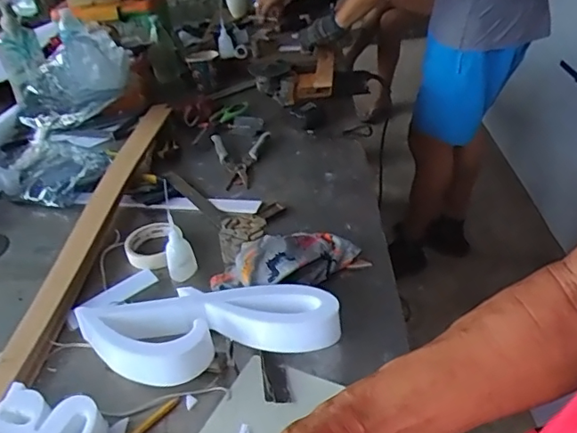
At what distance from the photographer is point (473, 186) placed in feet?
5.873

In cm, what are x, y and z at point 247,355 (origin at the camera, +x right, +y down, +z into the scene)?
(-5.0, 17.0, 65.9)

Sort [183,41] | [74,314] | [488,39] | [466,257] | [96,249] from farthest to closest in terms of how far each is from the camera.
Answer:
[466,257] → [183,41] → [488,39] → [96,249] → [74,314]

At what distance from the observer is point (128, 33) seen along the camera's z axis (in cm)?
136.4

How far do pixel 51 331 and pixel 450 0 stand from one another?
1.173m

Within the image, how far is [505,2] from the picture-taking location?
1.292 meters

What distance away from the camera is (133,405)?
620 mm

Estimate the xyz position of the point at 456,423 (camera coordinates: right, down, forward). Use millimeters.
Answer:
(117, 144, 375)

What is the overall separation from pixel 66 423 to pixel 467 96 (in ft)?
4.018

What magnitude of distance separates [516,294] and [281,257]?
1.224 feet

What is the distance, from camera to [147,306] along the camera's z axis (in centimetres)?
68.9

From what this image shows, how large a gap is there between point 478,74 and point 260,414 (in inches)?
43.78

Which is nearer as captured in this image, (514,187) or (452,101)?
(452,101)

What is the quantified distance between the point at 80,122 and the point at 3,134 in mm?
185

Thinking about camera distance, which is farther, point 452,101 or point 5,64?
point 452,101

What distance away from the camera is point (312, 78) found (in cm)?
121.5

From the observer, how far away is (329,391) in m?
0.621

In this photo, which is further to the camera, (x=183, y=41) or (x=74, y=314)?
(x=183, y=41)

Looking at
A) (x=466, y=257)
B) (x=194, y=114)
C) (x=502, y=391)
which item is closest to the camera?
(x=502, y=391)

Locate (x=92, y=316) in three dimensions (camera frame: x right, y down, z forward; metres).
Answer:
(-0.251, 0.128, 0.689)

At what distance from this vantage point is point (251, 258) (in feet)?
2.368

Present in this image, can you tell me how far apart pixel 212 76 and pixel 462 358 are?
1.112 meters

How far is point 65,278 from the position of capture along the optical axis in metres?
0.803
